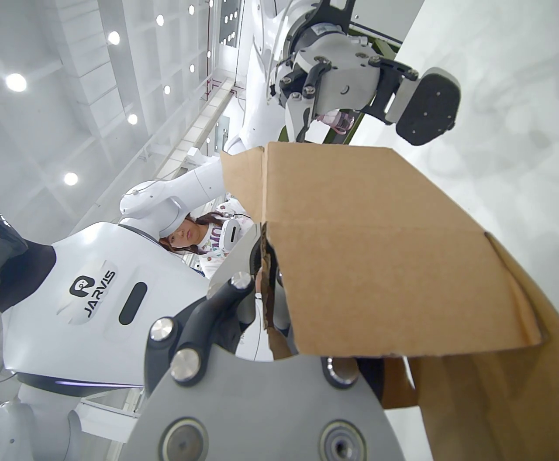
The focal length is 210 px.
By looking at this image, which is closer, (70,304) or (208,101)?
(70,304)

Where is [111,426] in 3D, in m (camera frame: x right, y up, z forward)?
(-2.978, -3.756, 3.269)

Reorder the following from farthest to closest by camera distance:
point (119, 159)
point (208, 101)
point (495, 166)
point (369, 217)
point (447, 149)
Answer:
1. point (208, 101)
2. point (119, 159)
3. point (447, 149)
4. point (495, 166)
5. point (369, 217)

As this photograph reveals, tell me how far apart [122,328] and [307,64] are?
430 mm

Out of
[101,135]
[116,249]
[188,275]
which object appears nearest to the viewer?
[116,249]

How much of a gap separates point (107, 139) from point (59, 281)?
5.283 metres

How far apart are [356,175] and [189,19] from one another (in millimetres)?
7250

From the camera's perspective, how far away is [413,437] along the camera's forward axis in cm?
21.2

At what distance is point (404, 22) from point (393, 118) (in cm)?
136.4

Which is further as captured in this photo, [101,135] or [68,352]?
[101,135]

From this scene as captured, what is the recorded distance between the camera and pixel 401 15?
1.005 metres

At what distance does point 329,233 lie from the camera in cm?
7.8

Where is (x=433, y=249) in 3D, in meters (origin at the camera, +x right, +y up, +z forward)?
(0.057, -0.011, 0.074)

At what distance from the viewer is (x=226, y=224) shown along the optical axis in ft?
3.087

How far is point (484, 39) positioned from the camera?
0.223 metres

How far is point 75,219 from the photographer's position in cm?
399.2

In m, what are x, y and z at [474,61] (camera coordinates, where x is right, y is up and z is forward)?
(0.248, 0.197, 0.237)

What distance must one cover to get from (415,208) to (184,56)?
7085mm

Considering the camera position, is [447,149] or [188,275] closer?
[447,149]

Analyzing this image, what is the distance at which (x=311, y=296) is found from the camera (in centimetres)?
6.1

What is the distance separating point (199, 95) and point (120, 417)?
7850 millimetres

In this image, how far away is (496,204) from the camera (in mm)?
195

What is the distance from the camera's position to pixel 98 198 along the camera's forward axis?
428.5 centimetres
